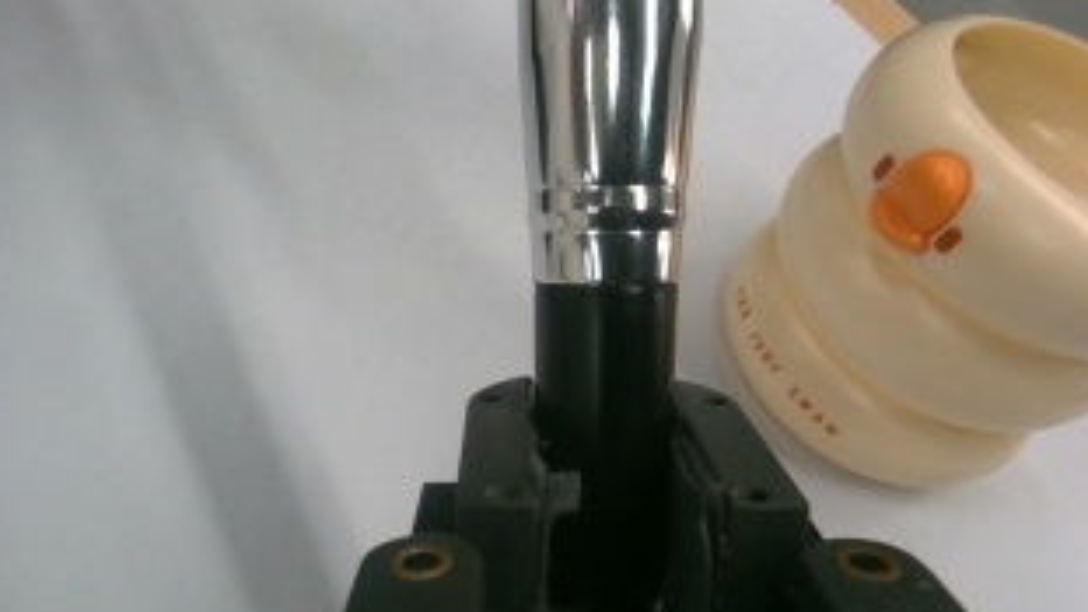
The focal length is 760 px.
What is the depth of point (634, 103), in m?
0.073
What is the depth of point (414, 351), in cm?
21.5
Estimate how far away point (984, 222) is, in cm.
15.7
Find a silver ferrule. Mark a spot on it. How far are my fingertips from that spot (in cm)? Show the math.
Where the fingertips would meet: pixel (587, 456), depth ≈ 11.2 cm
Silver ferrule: pixel (606, 40), depth ≈ 7.3 cm
Ahead = object depth − fingertip depth = 7.3 − 11.2 = -3.9 cm
Right of the fingertips ≈ -0.1 cm
Down from the fingertips ≈ -4.2 cm
Total distance = √(ahead² + right² + down²) = √((-3.9)² + (-0.1)² + (-4.2)²) = 5.7 cm
